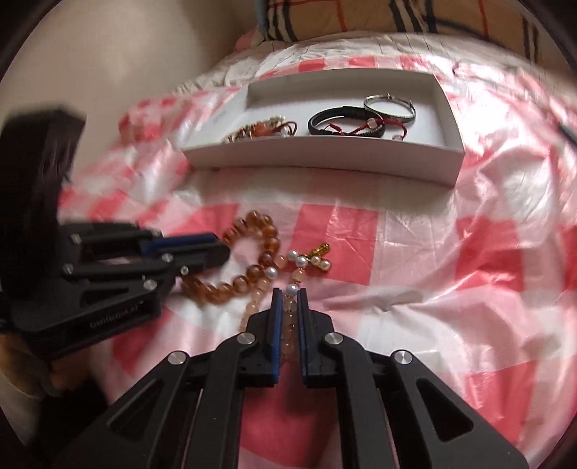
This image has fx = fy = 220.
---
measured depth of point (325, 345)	7 centimetres
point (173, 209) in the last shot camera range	21 centimetres
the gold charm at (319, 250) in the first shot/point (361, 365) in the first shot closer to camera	Point (361, 365) in the first shot
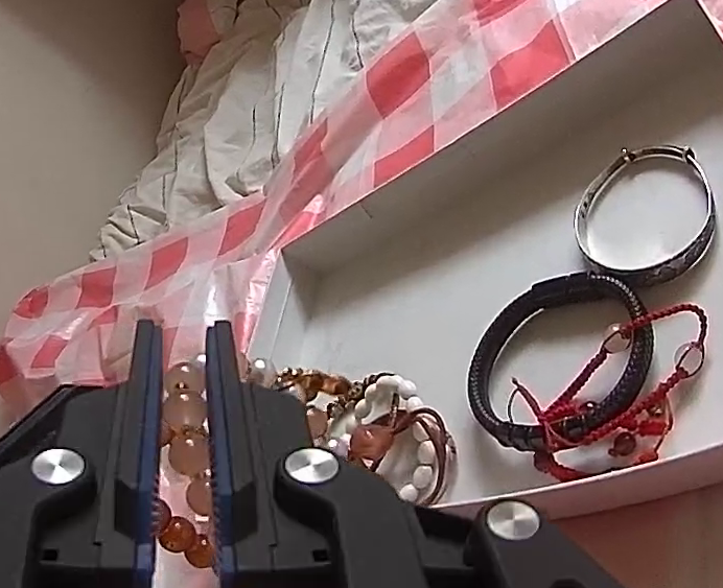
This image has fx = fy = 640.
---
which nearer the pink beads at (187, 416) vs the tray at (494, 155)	The pink beads
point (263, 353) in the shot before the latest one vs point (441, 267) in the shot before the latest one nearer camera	Point (263, 353) in the shot before the latest one
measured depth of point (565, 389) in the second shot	24 centimetres
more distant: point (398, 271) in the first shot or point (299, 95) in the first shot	Point (299, 95) in the first shot
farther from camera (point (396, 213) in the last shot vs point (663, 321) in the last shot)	Point (396, 213) in the last shot
